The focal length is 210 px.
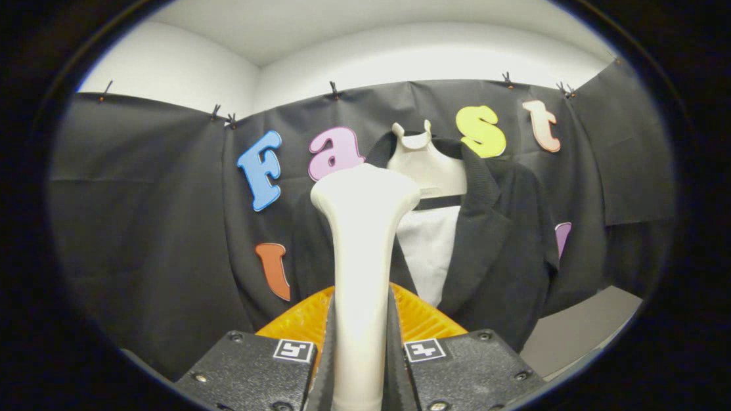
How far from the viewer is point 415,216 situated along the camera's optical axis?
26.0 centimetres

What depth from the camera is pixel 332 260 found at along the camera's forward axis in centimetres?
26.5

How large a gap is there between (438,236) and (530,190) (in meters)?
0.176

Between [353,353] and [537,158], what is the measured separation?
0.902 metres

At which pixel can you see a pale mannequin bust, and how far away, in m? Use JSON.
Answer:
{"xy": [427, 166], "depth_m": 0.282}

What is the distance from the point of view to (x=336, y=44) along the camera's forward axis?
106.0cm

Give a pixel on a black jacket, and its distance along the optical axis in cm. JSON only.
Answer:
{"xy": [496, 251], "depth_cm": 22.1}

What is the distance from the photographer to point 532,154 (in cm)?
60.6

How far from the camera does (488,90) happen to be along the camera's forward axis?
65.6 centimetres

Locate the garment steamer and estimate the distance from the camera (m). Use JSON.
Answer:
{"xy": [361, 251], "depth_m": 0.121}

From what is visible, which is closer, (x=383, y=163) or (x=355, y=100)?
(x=383, y=163)

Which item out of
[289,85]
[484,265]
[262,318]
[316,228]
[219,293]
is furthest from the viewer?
[289,85]

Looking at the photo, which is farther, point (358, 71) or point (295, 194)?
point (358, 71)

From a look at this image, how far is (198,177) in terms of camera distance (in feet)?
2.142

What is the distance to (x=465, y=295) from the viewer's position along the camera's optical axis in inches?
8.40

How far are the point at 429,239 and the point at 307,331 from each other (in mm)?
203

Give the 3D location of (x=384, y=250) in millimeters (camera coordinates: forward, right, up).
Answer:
(125, 12, -31)

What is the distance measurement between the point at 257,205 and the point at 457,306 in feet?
2.559

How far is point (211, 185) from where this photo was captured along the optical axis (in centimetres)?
71.3

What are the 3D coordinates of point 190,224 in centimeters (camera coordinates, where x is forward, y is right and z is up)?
(58.7, -66.1, -8.8)
